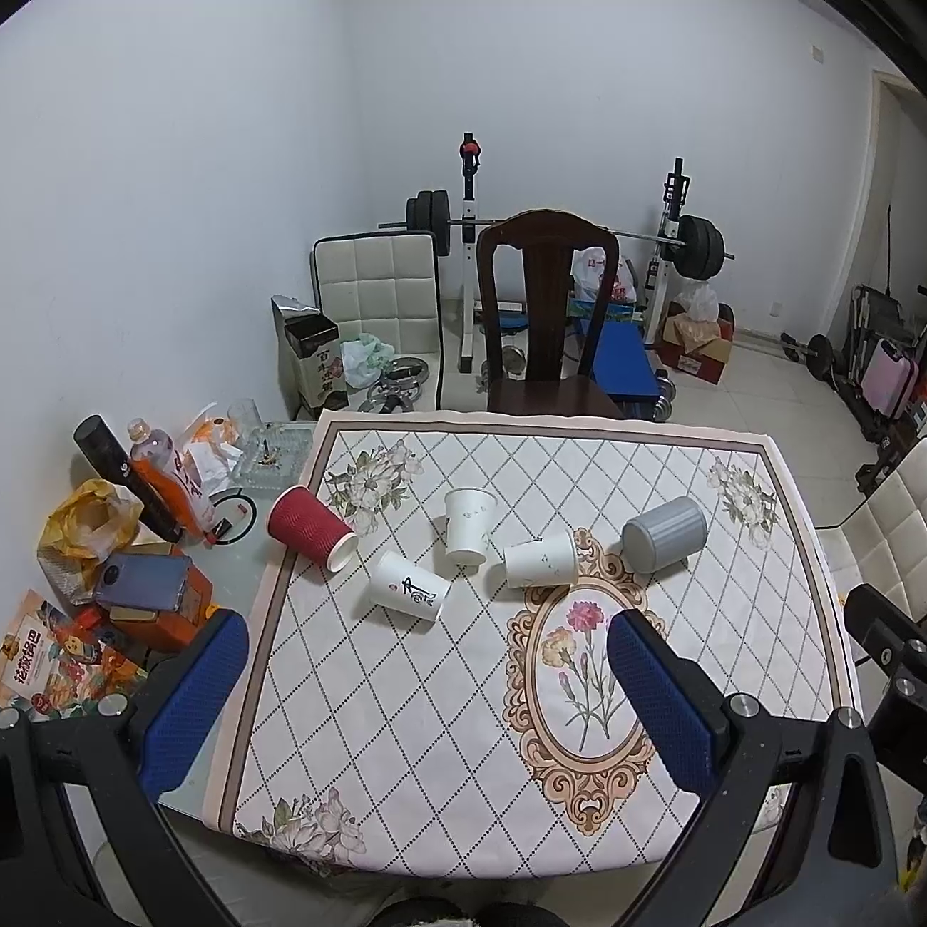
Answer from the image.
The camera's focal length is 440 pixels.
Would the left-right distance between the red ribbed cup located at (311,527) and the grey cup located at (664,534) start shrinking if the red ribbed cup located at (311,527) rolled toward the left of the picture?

no

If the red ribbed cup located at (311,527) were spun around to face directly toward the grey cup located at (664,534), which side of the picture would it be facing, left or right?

right

